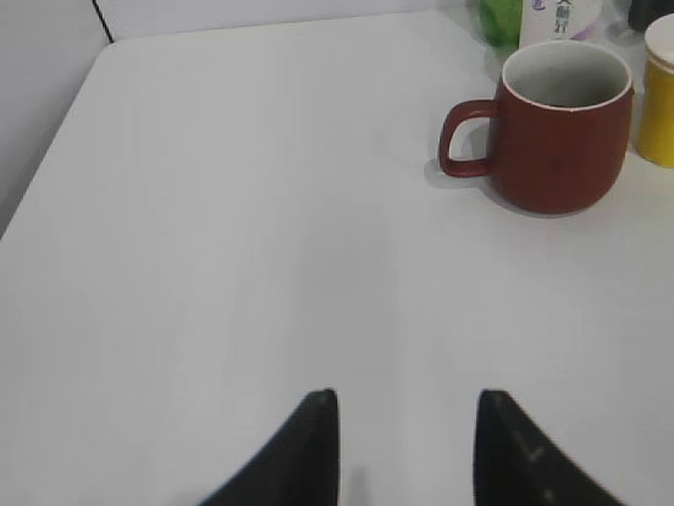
Question: Is the handle at pixel (x=476, y=109) located at the right of the gripper, in this picture? Yes or no?
Answer: yes

Question: Quick one: depth of the handle at pixel (x=476, y=109) (cm)? No need to be exact.
Answer: 37 centimeters

Question: Does the hand have to go higher or lower in its camera image to point at the handle at pixel (x=476, y=109)?
Answer: up

